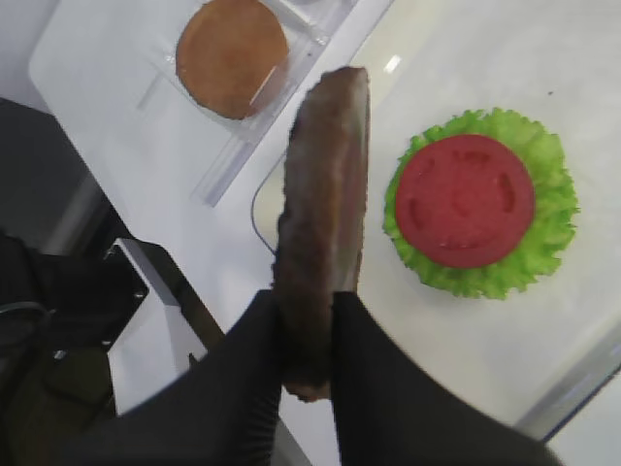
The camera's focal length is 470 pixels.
If I'm looking through this camera, how far away is the point at (255, 136), in millimeters?
Answer: 422
Depth to the point at (201, 44), please. (in millimeters)
Answer: 347
From where this photo was taken, how far away is the point at (492, 352), in millimeters?
Answer: 288
How far back from the lens is the point at (299, 37), in millimeters?
Answer: 409
I need to know which is nearer the camera, the point at (121, 139) or the point at (407, 210).
Answer: point at (407, 210)
Any idea how far the point at (201, 44) is from the point at (255, 136), in millimeters?
Answer: 97
Tell me how far into the scene the point at (94, 347) sits, measured from the camera. (in millimeters)
Answer: 513
How far is the point at (121, 139) from the point at (407, 210), in millimeters?
Answer: 373
